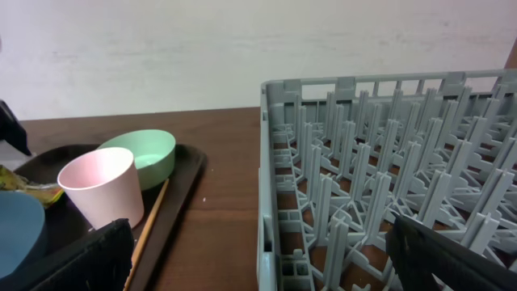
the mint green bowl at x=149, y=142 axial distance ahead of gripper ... 32.3cm
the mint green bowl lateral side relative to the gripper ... left
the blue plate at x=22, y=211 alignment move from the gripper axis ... left: 26.8cm, down: 12.1cm
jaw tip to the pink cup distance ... 28.5cm
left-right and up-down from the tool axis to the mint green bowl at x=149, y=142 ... left: 17.9cm, down: 10.7cm
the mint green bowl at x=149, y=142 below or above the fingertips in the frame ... above
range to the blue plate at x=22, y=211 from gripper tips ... 33.7cm
